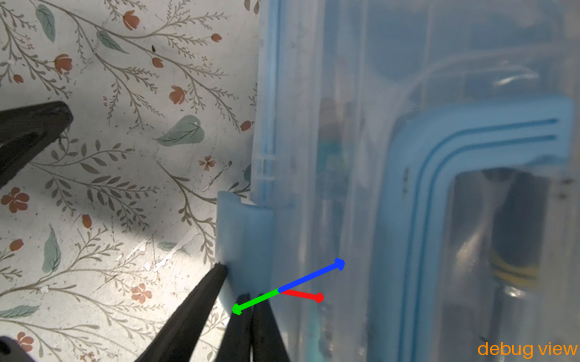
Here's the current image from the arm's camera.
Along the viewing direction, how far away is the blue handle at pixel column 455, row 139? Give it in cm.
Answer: 7.6
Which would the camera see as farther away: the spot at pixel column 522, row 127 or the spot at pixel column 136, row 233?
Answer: spot at pixel column 136, row 233
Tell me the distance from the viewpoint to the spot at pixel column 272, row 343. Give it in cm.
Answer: 7.1
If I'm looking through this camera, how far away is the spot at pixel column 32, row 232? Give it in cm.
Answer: 15.6
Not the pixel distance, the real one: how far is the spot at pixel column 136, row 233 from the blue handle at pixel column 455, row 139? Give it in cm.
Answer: 18.9
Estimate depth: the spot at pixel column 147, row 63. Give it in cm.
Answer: 16.1
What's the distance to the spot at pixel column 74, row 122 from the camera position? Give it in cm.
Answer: 15.4
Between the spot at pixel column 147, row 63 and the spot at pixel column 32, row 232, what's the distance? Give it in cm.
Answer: 13.6
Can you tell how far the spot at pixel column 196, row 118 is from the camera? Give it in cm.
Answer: 17.3
